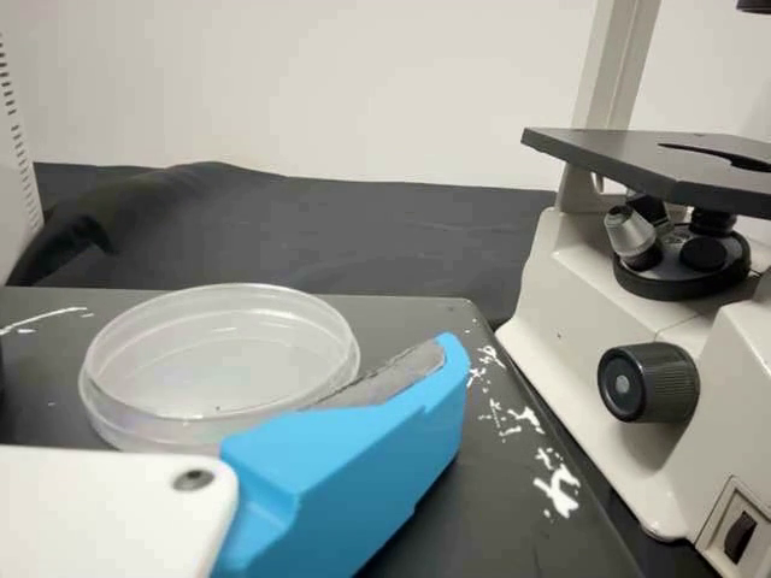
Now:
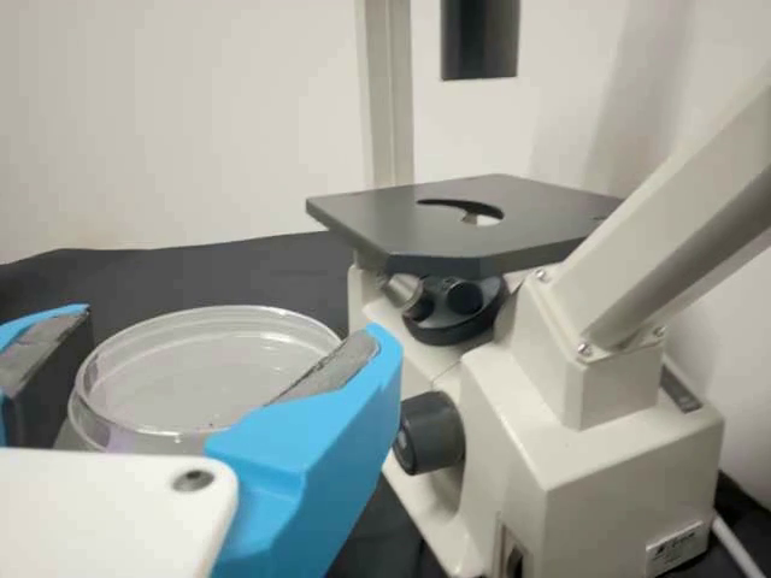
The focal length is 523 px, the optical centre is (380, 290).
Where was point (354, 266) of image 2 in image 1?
[553, 209]
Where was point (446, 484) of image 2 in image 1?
[651, 440]
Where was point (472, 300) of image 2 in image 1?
[717, 256]
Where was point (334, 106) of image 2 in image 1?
[497, 54]
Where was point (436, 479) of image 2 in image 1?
[638, 434]
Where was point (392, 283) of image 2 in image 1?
[626, 224]
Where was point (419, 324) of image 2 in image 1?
[641, 274]
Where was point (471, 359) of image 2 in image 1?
[733, 313]
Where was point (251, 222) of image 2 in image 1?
[388, 163]
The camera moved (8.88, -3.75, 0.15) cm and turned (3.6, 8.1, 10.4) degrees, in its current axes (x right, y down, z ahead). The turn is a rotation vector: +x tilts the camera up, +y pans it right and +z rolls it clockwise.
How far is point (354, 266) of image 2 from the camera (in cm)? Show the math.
Match in image 1: (553, 209)
Lens distortion: small
Corrected for the turn = (553, 209) rotated by (-3.6, -8.1, -10.4) degrees = (460, 222)
Disparity in x = 460 - 354 = 106 px
Pixels from centre = 460 - 380 = 80 px
Depth = (focal length · move right - pixels from centre · move ahead) / disparity = (523 · 8.88 - 80 · 0.15) / 106 = (4644.24 - 12) / 106 = 4632.24 / 106 = 43.7 cm
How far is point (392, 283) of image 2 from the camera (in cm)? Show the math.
Match in image 1: (626, 224)
Lens distortion: small
Corrected for the turn = (626, 224) rotated by (-3.6, -8.1, -10.4) degrees = (528, 225)
Disparity in x = 528 - 392 = 136 px
Pixels from centre = 528 - 380 = 148 px
Depth = (focal length · move right - pixels from centre · move ahead) / disparity = (523 · 8.88 - 148 · 0.15) / 136 = (4644.24 - 22.2) / 136 = 4622.04 / 136 = 34.0 cm
